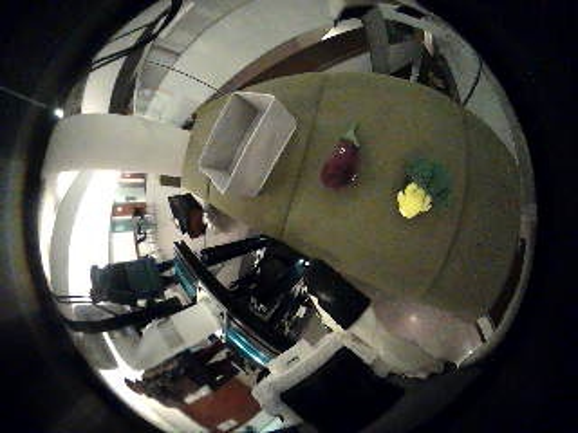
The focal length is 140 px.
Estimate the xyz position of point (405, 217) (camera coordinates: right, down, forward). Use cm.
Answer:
(33.5, 1.2, 31.0)

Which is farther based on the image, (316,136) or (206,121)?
(206,121)

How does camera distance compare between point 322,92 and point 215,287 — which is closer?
point 215,287

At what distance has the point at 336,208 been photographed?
1.342 ft

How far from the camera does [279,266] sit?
64.1 centimetres

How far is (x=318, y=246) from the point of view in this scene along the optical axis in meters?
0.443

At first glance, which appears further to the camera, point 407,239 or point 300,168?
point 300,168

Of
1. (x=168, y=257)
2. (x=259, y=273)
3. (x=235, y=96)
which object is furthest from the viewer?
(x=168, y=257)

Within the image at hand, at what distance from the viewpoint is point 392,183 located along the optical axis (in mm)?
324

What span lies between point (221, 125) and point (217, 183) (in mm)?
246

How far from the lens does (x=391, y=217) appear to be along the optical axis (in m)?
0.331

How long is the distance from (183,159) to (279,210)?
1309mm

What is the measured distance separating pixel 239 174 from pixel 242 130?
0.291 meters

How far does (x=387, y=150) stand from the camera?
323mm

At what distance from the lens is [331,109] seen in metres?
0.393

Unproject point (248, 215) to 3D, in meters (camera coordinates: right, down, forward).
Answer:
(-0.177, 0.011, 0.593)

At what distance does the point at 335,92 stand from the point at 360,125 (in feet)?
0.582

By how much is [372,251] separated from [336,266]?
0.124 meters

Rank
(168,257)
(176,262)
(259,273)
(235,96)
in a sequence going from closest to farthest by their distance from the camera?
(235,96) → (176,262) → (259,273) → (168,257)

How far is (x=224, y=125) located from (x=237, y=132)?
0.075 m

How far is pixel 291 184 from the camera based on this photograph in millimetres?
482

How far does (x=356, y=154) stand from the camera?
308 mm

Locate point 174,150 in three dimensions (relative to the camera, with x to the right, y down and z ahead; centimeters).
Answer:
(-109.7, -60.5, 98.6)
